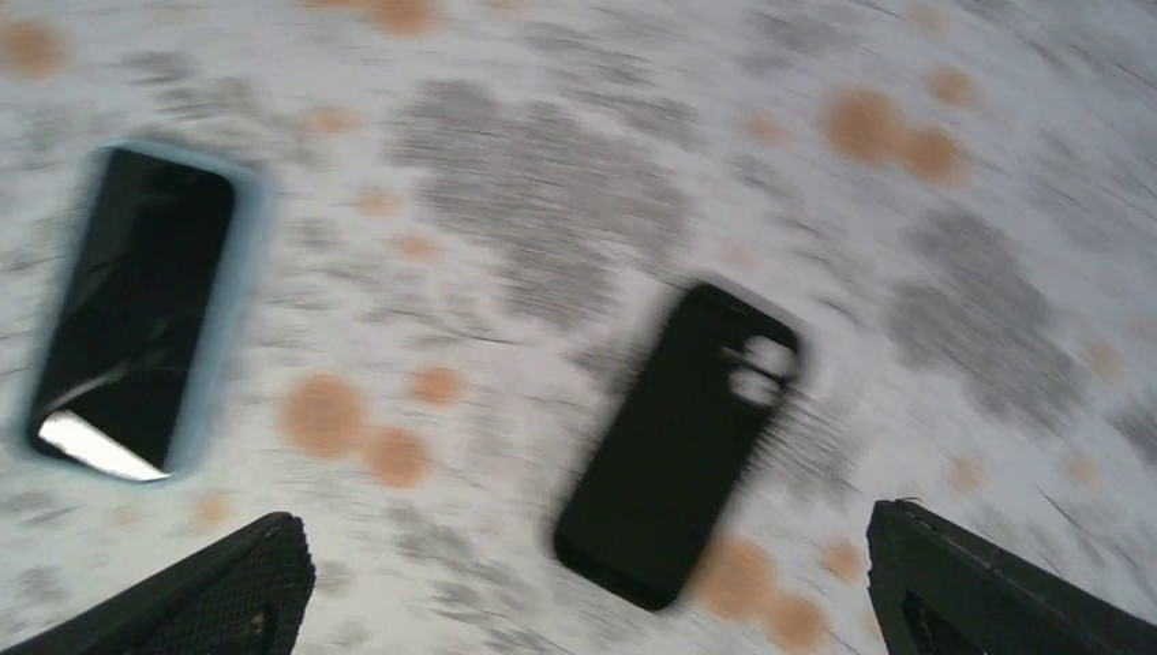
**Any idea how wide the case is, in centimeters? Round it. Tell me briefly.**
The width of the case is 7 cm.

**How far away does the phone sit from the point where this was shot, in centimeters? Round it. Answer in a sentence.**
Relative to the camera, the phone sits at a depth of 26 cm.

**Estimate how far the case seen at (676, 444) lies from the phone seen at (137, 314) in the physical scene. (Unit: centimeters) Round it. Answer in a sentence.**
In the real scene, the phone and the case are separated by 26 cm, point to point.

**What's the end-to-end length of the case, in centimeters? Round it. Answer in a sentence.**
The object referred to as the case is roughly 16 cm long.

